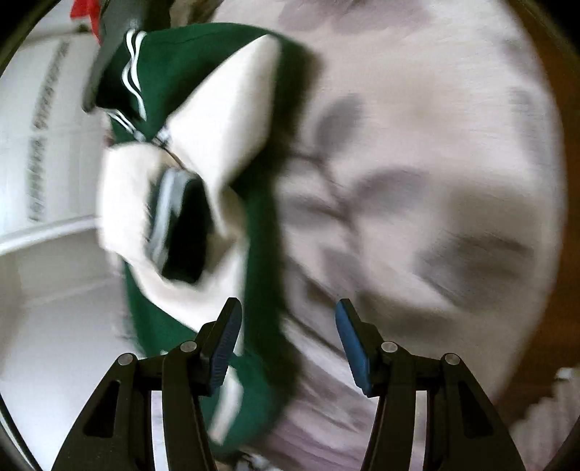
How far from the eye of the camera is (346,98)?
0.132 metres

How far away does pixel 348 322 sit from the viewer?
0.097 meters

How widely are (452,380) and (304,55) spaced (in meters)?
0.229

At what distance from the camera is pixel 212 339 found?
84 mm

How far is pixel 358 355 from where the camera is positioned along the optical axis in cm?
7.9

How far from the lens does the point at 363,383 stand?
0.069 metres

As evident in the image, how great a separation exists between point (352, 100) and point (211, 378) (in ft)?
0.591

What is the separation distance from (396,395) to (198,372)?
0.068 meters

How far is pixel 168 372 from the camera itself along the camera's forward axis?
0.060m

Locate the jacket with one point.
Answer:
[174, 73]

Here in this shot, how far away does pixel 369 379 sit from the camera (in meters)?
0.066

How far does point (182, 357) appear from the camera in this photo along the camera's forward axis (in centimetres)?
7.0

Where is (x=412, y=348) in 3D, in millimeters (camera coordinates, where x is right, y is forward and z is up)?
(86, 126, -70)

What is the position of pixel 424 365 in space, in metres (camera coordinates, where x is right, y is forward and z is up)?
(0.053, 0.066, -0.046)

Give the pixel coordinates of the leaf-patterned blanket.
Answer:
[435,144]
